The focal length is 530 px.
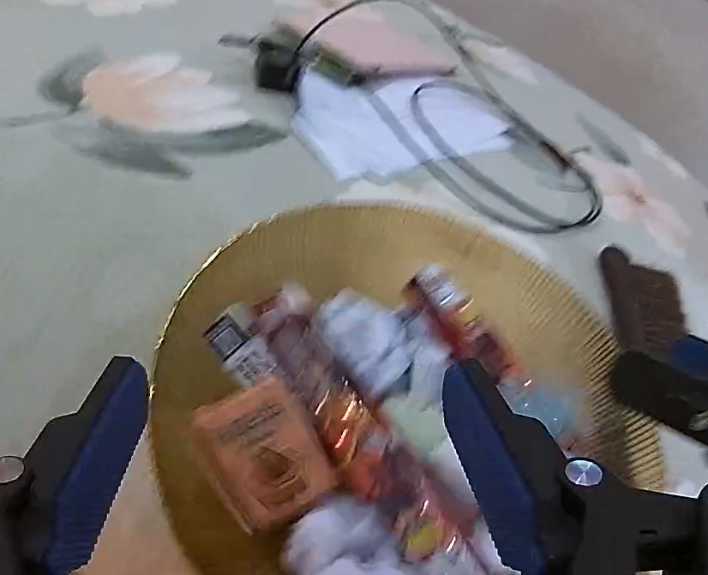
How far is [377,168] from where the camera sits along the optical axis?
0.458 metres

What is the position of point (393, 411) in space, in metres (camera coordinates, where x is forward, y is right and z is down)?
(0.240, 0.019, 0.058)

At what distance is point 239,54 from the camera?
55.1 centimetres

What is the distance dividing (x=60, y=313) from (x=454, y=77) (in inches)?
24.92

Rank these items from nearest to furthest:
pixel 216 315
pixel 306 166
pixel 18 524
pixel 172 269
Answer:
pixel 18 524 < pixel 216 315 < pixel 172 269 < pixel 306 166

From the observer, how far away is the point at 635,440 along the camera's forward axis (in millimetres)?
253

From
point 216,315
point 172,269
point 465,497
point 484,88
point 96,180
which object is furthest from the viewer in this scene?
point 484,88

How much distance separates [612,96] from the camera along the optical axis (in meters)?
1.438

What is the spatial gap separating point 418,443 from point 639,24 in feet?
5.213

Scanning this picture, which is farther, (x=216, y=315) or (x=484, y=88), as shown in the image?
(x=484, y=88)

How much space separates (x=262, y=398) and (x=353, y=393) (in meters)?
0.042

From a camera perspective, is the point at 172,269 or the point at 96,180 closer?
the point at 172,269

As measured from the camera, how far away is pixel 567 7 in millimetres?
1392

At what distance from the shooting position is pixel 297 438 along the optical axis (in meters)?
0.194

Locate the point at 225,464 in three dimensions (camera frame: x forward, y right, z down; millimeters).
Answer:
(177, -44, 64)

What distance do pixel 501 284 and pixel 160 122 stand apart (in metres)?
0.304

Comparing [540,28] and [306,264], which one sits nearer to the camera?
[306,264]

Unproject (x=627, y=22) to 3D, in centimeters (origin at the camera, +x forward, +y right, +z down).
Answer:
(130.1, 85.9, -76.4)

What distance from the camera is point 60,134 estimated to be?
0.358 m

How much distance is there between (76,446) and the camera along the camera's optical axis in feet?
0.257

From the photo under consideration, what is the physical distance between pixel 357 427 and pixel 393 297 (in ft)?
0.339

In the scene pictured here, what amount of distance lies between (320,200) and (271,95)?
0.168 meters

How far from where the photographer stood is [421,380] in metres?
0.263
